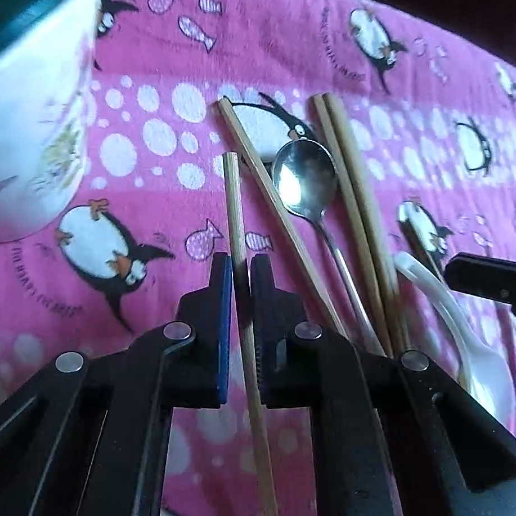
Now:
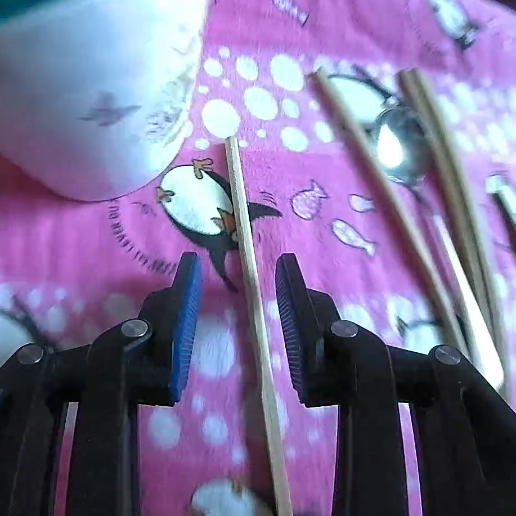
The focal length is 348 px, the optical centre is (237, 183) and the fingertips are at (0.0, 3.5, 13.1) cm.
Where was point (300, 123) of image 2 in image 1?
[198, 158]
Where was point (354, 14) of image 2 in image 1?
[266, 37]
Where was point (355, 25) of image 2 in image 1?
[266, 49]
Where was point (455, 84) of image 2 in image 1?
[370, 108]
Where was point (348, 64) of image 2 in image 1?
[255, 92]
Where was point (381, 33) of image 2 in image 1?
[294, 57]
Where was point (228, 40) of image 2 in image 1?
[131, 69]
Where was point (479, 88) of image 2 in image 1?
[397, 110]
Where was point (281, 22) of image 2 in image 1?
[186, 48]
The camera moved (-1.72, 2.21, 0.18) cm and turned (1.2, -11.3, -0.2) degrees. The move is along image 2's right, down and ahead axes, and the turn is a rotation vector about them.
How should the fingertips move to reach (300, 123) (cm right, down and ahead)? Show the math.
Match in image 1: (198, 158)
Lens distortion: small
Without the rotation = (198, 158) rotated by (-1.2, 11.3, 0.2) degrees = (267, 165)
Shift in y = 165 - 123 = 42 px
Pixels from centre = 165 - 183 = -18 px
Depth = (focal length * move down - pixels from centre * move ahead) / shift = (348 * 2.21 - (-18) * 0.18) / 42 = (769.08 - (-3.24)) / 42 = 772.32 / 42 = 18.4 cm
Right of the camera = (x - centre x) * depth / focal length = (300 - 237) * 18.4 / 348 = 3.3 cm
Down from the camera = (y - centre y) * depth / focal length = (123 - 183) * 18.4 / 348 = -3.2 cm
From the fingertips = (right, down, depth) - fingertips = (3.3, -3.2, 18.4) - (0.0, 3.5, 13.1) = (3.3, -6.7, 5.3) cm
Between the fingers? no
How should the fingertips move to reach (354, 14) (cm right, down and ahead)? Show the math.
Match in image 1: (266, 37)
Lens distortion: too large to triangulate
Depth ~ 18.9 cm
Right of the camera ~ 7.3 cm
Down from the camera ~ -10.5 cm
From the fingertips = (right, down, depth) - fingertips = (7.3, -10.5, 18.9) - (0.0, 3.5, 13.1) = (7.3, -14.0, 5.8) cm
Between the fingers? no
